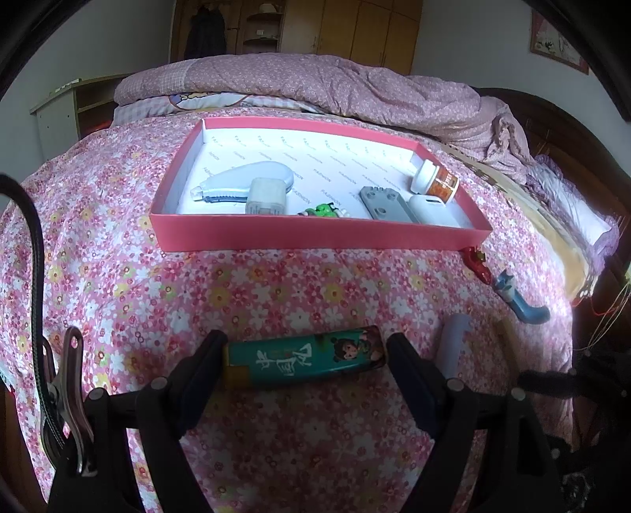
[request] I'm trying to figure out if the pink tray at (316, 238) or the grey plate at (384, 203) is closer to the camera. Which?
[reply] Should be the pink tray.
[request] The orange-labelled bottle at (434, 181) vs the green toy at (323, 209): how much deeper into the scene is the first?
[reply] The gap is 4.6 centimeters.
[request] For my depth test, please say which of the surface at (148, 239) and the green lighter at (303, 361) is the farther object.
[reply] The surface at (148, 239), by depth.
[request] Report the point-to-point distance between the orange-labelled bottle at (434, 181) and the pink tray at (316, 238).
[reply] 14.8 centimeters
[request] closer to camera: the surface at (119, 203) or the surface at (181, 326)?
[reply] The nearer one is the surface at (181, 326).
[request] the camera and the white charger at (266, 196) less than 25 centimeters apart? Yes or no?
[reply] yes
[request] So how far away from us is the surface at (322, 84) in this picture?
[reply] About 60.1 centimeters.
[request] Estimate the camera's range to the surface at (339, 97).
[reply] It's roughly 61.9 centimeters from the lens.
